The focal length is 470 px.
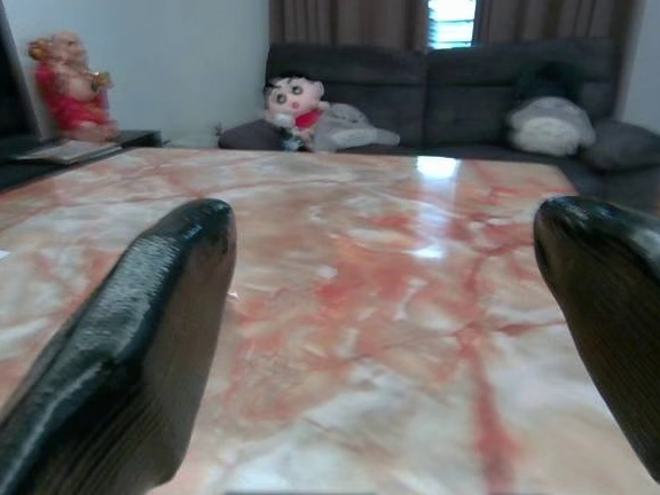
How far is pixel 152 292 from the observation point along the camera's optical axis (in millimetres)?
62

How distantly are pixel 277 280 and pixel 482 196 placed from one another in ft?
1.162

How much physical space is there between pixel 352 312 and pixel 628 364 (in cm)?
31.8

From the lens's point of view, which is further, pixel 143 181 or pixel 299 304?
pixel 143 181

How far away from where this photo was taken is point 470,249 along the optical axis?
19.44 inches

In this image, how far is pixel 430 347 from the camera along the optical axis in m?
0.344

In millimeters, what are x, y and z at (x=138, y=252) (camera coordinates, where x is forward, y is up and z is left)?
(70, -1, 30)

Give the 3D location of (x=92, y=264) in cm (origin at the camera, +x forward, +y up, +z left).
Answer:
(48.4, -1.7, 25.1)

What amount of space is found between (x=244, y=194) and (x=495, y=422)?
1.640 ft

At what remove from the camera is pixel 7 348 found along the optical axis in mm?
354

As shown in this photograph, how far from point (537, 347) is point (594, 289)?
0.944 feet

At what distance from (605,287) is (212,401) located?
10.60 inches

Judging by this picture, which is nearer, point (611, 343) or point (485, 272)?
point (611, 343)

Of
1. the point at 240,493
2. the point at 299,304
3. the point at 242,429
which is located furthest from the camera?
the point at 299,304

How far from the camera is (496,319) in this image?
14.72 inches

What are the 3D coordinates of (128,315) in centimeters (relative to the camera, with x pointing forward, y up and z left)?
(5.9, -0.9, 2.6)

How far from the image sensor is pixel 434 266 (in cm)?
46.0

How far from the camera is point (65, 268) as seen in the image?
475 millimetres

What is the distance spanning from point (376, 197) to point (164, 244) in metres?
0.596

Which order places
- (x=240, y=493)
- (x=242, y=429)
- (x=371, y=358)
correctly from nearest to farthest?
(x=240, y=493) → (x=242, y=429) → (x=371, y=358)

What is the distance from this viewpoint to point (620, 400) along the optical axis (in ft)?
0.255

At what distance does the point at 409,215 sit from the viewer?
0.587m

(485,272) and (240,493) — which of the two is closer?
(240,493)
